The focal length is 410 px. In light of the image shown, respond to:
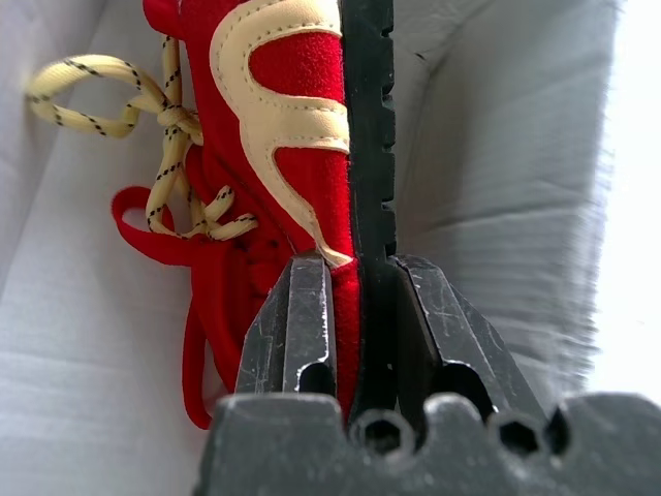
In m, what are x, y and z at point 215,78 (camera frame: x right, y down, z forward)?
(-0.024, -0.037, 0.088)

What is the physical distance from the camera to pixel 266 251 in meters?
0.122

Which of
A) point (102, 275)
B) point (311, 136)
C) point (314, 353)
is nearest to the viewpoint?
point (314, 353)

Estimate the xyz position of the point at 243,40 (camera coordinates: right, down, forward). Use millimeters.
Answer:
(-16, -41, 81)

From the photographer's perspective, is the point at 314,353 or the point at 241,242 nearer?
the point at 314,353

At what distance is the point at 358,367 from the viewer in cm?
8.4

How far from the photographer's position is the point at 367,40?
3.20 inches

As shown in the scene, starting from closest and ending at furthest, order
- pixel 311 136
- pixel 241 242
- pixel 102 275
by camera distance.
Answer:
pixel 311 136 < pixel 241 242 < pixel 102 275

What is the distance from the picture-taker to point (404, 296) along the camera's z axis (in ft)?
0.265

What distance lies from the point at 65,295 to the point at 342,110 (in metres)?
0.147

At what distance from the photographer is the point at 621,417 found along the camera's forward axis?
5.0 cm

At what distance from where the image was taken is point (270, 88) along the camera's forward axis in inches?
3.24

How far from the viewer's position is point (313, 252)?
0.290 feet

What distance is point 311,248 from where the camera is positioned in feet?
0.296

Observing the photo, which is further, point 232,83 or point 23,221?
point 23,221

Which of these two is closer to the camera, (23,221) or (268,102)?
(268,102)

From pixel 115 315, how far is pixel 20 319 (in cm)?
3.5

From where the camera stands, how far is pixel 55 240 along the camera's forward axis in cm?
16.6

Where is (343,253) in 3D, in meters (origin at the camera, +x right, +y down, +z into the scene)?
(0.003, 0.001, 0.084)

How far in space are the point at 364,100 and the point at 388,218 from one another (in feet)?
0.080

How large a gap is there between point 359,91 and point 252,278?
0.067m

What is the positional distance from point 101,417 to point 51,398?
2.1 cm
